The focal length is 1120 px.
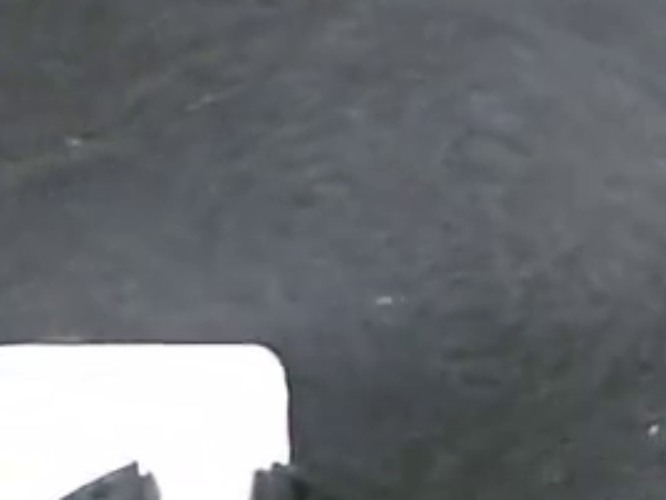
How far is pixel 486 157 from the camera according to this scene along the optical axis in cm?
10.9

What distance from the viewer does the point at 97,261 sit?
0.376 ft

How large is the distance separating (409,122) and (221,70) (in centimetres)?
1.8

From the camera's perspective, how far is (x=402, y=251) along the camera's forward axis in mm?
114

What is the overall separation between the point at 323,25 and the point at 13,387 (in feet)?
0.172

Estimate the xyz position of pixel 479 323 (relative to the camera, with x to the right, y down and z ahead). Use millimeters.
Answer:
(15, 8, 118)

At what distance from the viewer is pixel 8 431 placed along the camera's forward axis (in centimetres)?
12.3

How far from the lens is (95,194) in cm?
11.1

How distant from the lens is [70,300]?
11.6 cm

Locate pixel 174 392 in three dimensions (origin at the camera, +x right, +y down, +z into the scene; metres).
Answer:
(-0.017, 0.016, 0.122)

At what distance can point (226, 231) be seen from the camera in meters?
0.113

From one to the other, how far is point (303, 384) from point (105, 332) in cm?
2.2

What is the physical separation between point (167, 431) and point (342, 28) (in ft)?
0.160

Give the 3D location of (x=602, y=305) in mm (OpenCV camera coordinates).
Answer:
(27, 6, 117)

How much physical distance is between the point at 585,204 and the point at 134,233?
0.146ft

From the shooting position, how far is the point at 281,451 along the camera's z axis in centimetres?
12.5

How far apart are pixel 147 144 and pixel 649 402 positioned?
60 millimetres

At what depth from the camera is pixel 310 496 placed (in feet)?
0.394
